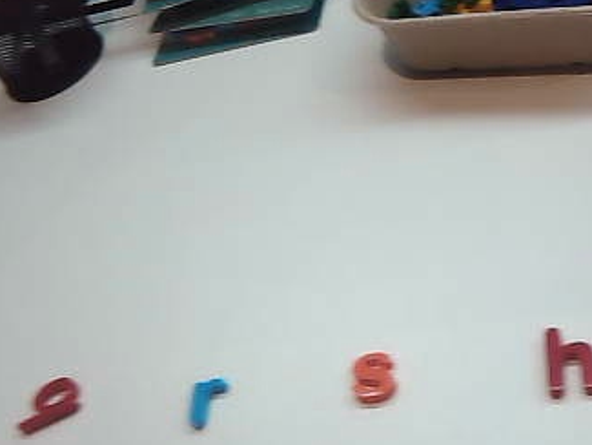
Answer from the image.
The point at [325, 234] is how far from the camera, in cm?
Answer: Estimated at 43.9 centimetres.
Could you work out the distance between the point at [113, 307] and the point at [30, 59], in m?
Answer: Estimated: 0.255 metres.
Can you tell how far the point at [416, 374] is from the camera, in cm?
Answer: I'd estimate 36.0 centimetres.
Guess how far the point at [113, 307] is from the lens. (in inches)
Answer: The camera is 18.2 inches from the point at [113, 307].
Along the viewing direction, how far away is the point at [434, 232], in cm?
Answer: Roughly 41.2 centimetres from the viewpoint.
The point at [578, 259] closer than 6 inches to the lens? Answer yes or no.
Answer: No.
